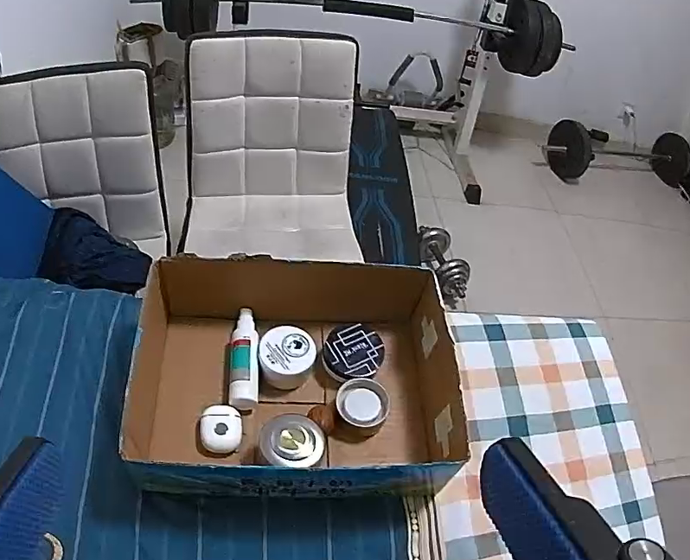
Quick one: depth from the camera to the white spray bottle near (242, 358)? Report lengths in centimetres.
About 60.3 centimetres.
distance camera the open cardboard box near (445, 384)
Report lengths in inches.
About 22.6 inches.
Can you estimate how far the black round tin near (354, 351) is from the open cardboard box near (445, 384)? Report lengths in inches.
About 4.7 inches.
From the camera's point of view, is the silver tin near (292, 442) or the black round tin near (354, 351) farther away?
The black round tin.
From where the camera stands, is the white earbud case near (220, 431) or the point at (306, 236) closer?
The white earbud case near (220, 431).
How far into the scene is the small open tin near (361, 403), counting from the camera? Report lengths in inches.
About 23.4 inches.
